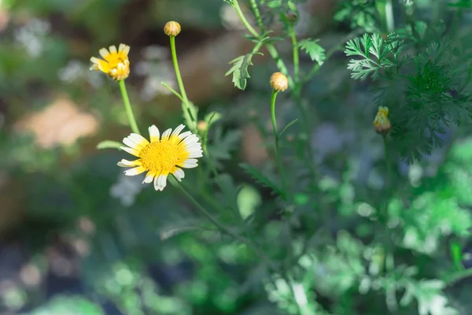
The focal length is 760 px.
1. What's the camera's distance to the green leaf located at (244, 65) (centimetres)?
Depth: 43.0 centimetres.
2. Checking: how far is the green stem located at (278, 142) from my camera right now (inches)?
Estimated at 18.0 inches.
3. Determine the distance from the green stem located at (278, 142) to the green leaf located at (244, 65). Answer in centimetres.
That's roughly 5.5 centimetres.
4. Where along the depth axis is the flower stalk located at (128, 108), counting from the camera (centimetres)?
Roughly 46.4 centimetres from the viewpoint.
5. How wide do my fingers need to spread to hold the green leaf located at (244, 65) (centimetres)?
Best guess: 1.3 centimetres.
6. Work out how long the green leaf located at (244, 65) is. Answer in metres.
0.032 metres.
